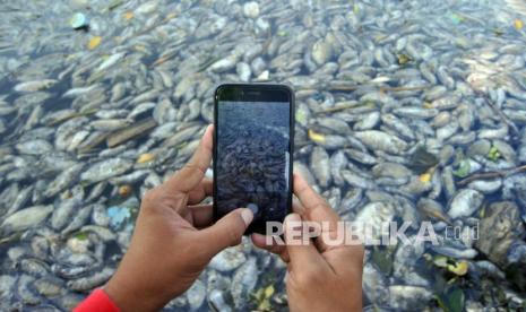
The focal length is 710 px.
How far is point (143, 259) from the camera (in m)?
0.565
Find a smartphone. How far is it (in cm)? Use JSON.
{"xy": [253, 152], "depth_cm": 65.2}
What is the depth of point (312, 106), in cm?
89.2
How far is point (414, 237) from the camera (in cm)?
74.3
